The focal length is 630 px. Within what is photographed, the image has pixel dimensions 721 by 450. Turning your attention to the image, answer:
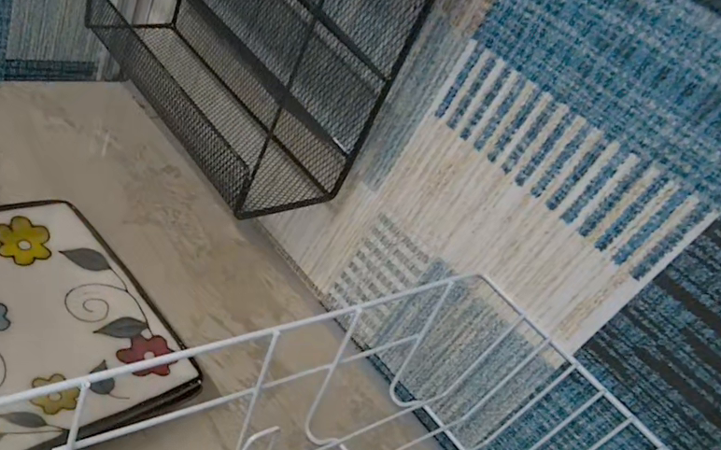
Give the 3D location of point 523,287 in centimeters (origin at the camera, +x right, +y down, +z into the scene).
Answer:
(12.3, 5.2, 58.4)

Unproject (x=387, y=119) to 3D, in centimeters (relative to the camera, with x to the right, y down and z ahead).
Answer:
(1.6, -8.8, 65.1)

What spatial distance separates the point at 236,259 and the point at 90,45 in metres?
0.400

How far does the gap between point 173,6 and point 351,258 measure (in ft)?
1.193

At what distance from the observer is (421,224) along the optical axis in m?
0.637

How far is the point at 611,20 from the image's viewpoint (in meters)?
0.540

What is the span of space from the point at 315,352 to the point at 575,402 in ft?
0.690

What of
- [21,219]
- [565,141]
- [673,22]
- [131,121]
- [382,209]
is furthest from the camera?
[131,121]

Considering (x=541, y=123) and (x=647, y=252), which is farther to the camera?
(x=541, y=123)

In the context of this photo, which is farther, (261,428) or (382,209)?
(382,209)

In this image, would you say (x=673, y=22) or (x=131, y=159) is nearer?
(x=673, y=22)

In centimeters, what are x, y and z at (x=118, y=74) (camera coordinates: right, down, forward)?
(-33.5, -20.0, 86.6)

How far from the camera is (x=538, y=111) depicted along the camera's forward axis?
57.3cm

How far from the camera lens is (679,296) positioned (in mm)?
524

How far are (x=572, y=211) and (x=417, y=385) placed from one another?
0.195m

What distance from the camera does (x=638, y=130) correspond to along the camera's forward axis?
534 millimetres

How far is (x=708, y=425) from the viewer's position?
1.691 feet

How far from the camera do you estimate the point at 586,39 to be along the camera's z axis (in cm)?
55.1

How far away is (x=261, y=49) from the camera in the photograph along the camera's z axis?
71.7 cm

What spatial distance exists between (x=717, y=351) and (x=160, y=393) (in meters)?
0.376

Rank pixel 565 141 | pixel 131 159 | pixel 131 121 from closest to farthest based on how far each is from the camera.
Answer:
pixel 565 141, pixel 131 159, pixel 131 121

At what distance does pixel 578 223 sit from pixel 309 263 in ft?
0.858

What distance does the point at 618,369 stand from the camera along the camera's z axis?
1.794 ft
